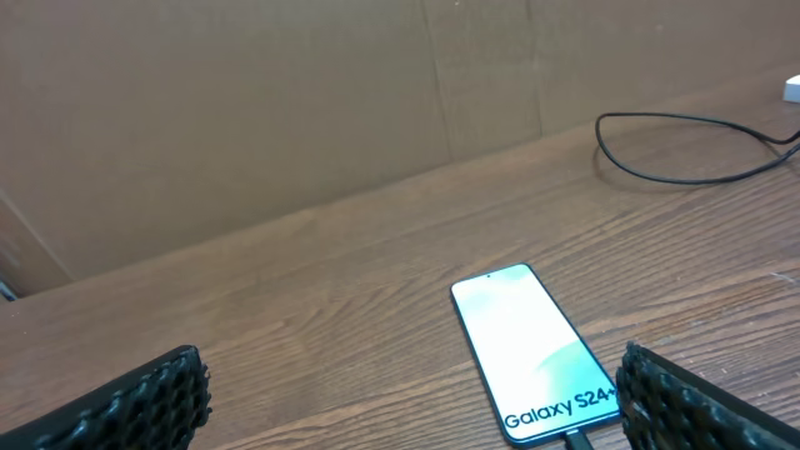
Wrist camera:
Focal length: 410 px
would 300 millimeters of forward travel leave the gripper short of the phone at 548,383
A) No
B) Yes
A
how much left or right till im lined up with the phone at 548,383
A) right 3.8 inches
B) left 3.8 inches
A
